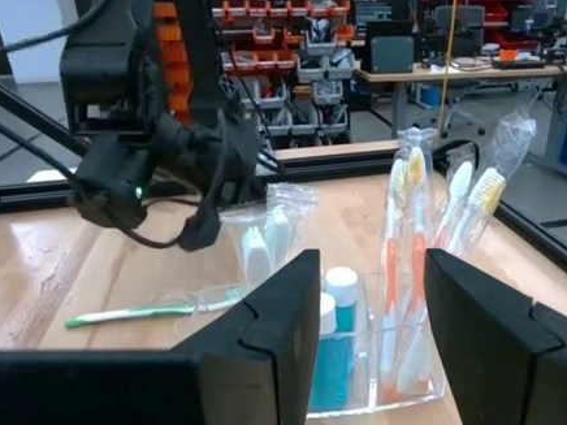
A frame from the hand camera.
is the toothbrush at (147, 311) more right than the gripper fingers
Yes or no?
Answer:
No
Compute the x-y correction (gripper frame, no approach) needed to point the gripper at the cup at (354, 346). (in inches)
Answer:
0.2 in right, 6.1 in down
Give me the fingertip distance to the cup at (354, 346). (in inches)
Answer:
8.6 in
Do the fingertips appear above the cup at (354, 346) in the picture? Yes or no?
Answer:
Yes
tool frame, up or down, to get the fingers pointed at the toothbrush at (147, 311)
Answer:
Down
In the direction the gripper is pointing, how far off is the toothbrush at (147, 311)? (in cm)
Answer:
24.7 cm
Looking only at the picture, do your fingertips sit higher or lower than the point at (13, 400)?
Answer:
Higher
